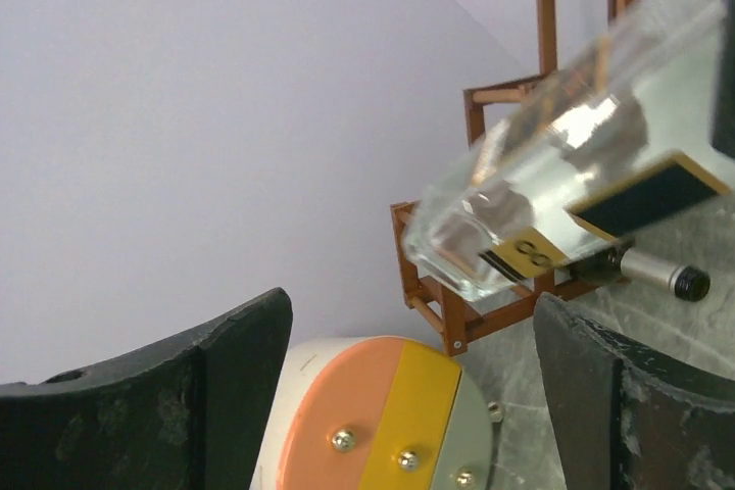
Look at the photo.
Input: Does reaching the label @ 525,255 mean moving the hand left or right?
Output: right
Input: In the direction the gripper is pointing, how far off is the label @ 525,255? Use cm. Leave out the unit.
Output: 4.9
